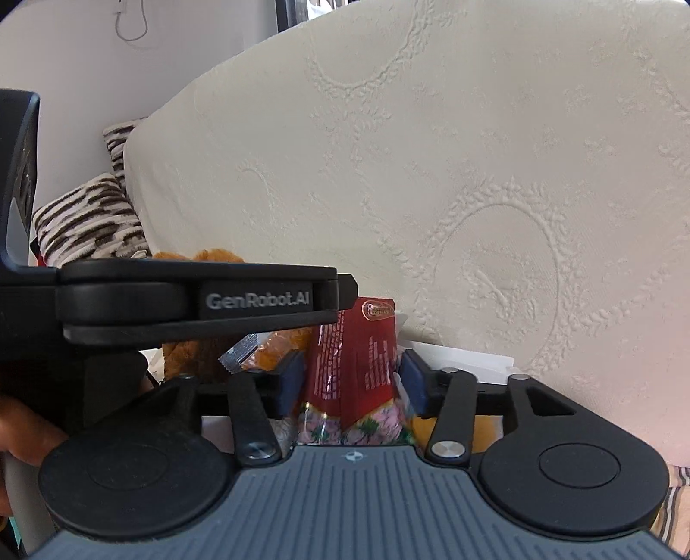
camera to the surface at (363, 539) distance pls 36 millimetres.
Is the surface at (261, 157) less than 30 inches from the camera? Yes.
